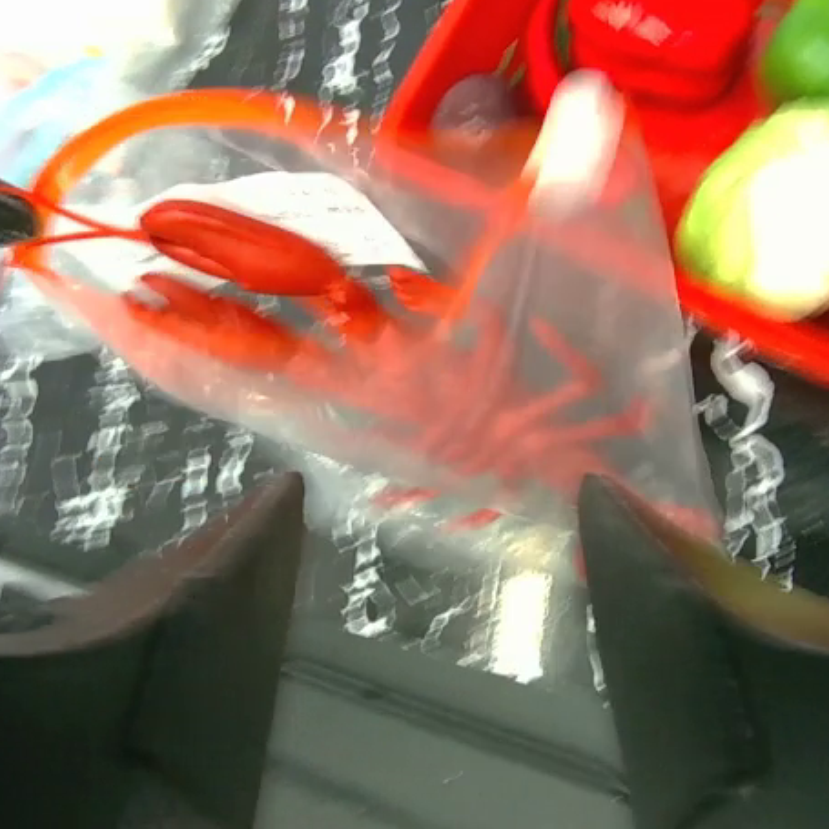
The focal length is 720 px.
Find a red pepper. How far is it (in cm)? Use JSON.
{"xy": [662, 22], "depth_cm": 35.8}
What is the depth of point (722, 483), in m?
0.36
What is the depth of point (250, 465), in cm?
49.8
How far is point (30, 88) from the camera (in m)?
0.55
